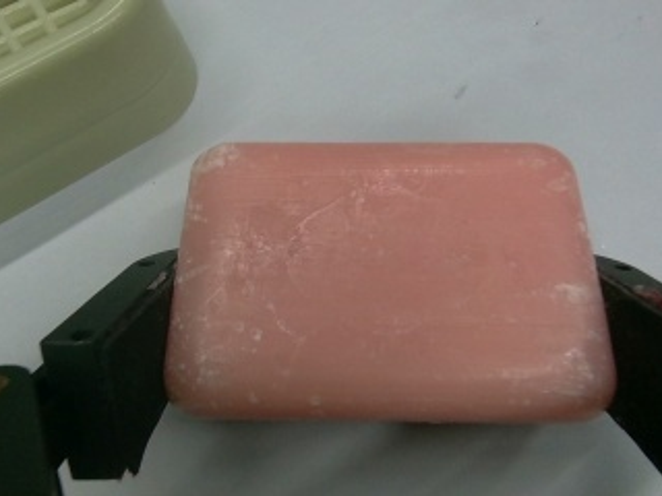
Compute the real length of the pink soap bar at (389, 296).
(A) 5.5 inches (B) 2.7 inches
Answer: B
Can I get the width of the pink soap bar at (389, 296)?
(A) 1.8 inches (B) 3.0 inches
Answer: A
Say the depth of the soap dish at (40, 83).
(A) 0.7 inches (B) 1.6 inches (C) 3.6 inches (D) 7.8 inches
Answer: C
